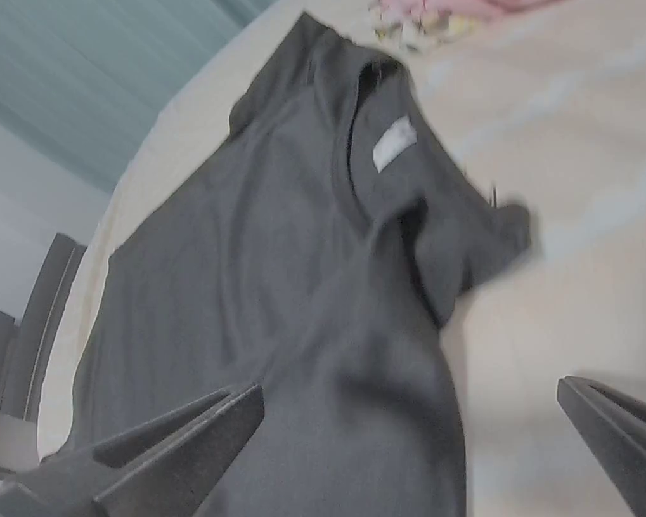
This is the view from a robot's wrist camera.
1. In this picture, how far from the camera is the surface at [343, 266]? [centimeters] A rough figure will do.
17 cm
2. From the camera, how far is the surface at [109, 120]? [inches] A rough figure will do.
72 in
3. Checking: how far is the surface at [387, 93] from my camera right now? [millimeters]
214 mm
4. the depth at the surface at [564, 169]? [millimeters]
113 mm
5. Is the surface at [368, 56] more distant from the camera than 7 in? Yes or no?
yes
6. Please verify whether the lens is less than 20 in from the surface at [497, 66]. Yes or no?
yes
